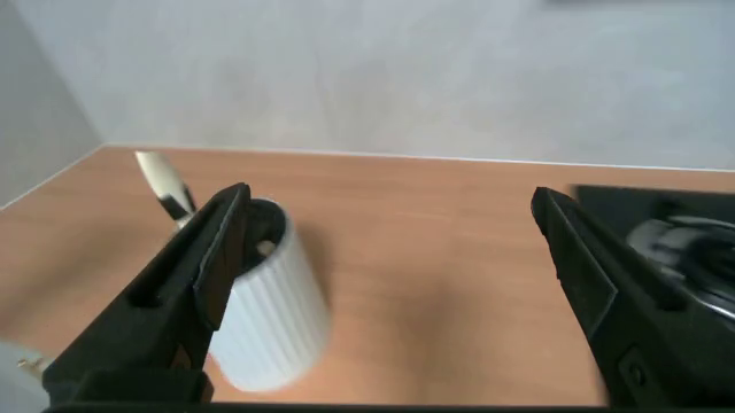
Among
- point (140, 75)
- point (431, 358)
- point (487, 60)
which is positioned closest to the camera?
point (431, 358)

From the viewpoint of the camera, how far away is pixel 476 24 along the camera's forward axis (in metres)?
0.64

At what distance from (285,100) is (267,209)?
1.575ft

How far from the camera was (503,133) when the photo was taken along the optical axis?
2.442 ft

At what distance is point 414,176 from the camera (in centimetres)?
81.3

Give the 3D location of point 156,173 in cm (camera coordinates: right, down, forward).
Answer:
(-20.5, -3.3, 36.5)

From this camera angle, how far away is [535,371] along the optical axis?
455mm

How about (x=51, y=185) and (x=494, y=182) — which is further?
(x=51, y=185)

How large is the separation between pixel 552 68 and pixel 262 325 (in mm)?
618

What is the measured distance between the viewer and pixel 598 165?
72.5 centimetres

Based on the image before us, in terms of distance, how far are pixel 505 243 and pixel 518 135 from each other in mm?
240

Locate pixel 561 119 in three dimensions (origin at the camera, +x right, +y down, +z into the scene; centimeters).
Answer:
(36.2, -16.4, 69.3)

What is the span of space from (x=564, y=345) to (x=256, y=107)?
787 millimetres

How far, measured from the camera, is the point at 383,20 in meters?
0.68

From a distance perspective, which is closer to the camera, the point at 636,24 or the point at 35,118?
the point at 636,24

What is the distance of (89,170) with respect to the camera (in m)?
1.08

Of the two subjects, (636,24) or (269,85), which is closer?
(636,24)

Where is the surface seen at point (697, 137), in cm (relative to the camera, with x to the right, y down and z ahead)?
(57.4, -12.3, 64.2)

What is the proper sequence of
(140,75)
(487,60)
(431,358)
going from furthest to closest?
(140,75) → (487,60) → (431,358)

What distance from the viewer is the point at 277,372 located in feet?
1.48

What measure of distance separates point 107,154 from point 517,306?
119.4cm

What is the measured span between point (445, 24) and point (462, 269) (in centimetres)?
42.4

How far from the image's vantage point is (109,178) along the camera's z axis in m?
1.03
